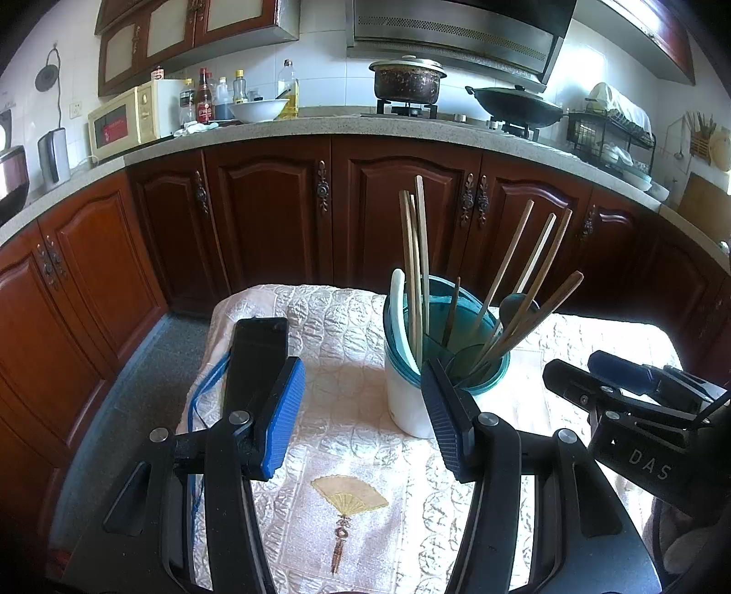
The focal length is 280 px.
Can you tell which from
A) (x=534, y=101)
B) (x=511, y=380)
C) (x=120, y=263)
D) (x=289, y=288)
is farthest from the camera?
(x=120, y=263)

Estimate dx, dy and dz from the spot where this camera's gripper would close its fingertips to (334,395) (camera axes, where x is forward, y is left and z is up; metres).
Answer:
(0.181, 0.031, -0.077)

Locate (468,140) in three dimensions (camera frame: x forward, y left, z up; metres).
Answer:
(0.585, -0.267, 0.394)

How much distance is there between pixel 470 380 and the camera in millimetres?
231

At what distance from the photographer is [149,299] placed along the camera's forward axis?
0.94 m

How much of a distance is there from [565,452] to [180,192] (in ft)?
3.34

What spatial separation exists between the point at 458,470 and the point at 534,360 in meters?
0.34

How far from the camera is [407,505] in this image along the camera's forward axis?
214mm

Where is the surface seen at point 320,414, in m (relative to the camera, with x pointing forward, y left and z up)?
(0.293, 0.046, -0.129)

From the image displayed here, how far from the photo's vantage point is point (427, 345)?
0.890 feet

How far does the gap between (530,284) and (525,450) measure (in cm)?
93.2

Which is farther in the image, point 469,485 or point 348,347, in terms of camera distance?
point 348,347

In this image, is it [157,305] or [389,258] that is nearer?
[389,258]

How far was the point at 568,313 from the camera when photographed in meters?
0.88

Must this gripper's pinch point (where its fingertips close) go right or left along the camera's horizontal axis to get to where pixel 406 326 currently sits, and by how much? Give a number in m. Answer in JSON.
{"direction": "right", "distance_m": 0.043}

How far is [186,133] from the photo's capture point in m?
0.69

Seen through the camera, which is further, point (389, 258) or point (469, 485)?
point (389, 258)

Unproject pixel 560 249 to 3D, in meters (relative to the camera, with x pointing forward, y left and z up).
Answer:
(0.742, -0.647, 0.160)

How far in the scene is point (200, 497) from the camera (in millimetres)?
192

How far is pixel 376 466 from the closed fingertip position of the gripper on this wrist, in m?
0.18

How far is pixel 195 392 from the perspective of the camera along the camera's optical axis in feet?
0.97

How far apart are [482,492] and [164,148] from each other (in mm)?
1022

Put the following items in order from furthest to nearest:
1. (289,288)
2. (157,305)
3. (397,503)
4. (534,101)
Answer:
(157,305) → (534,101) → (289,288) → (397,503)

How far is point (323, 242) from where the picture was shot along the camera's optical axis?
82.6 centimetres

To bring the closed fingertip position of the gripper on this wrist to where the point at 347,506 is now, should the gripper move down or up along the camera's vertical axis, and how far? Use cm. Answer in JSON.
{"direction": "down", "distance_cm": 16.0}

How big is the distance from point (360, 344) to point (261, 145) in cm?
62.1

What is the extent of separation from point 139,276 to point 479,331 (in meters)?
1.17
